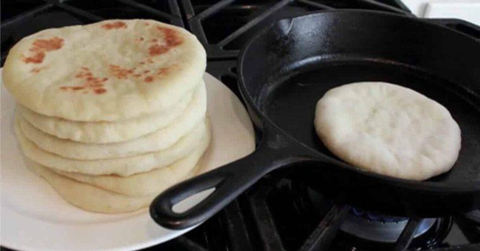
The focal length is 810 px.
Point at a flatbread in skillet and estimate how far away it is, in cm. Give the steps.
Pixel: (388, 130)
Edges: (316, 109), (459, 150)
Size in pixels = sqrt((459 - 316)^2 + (150 - 109)^2) = 149 px
True size ≈ 14.6 cm
Depth = focal length * true size / size in pixels = 810 * 14.6 / 149 = 79.4 cm
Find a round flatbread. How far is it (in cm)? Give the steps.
Pixel: (104, 69)
Edges: (4, 77), (205, 61)
Size in pixels = sqrt((205 - 4)^2 + (77 - 61)^2) = 202 px
True size ≈ 17.4 cm
Depth = focal length * true size / size in pixels = 810 * 17.4 / 202 = 69.8 cm
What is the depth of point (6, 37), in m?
0.97
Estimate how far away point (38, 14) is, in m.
1.00
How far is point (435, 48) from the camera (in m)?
0.93
